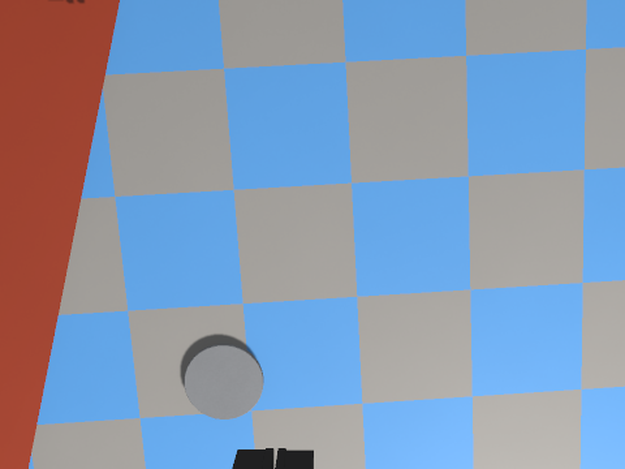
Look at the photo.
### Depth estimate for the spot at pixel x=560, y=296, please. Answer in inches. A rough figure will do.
8in

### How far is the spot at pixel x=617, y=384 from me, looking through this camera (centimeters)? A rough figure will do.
21cm

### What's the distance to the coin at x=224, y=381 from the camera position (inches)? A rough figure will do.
8in

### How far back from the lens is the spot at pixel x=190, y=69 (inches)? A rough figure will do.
8in

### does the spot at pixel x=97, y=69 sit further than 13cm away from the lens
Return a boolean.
true

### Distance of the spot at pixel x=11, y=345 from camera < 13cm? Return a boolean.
false

